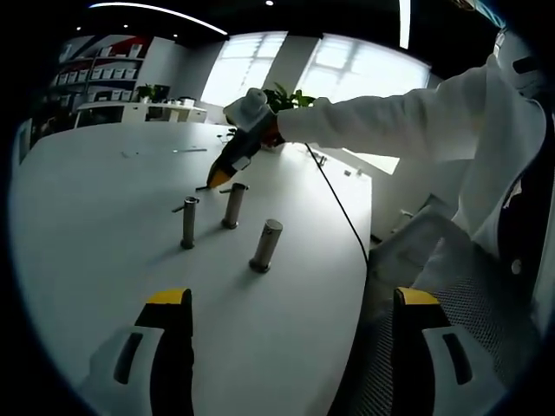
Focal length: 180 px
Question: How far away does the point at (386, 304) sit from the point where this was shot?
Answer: 22.7 cm

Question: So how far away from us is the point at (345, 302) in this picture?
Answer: 21.3 cm

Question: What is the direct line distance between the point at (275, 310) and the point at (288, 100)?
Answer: 92.2 cm

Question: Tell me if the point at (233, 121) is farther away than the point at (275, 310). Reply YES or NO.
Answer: YES

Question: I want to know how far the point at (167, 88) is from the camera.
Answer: 241.8 cm

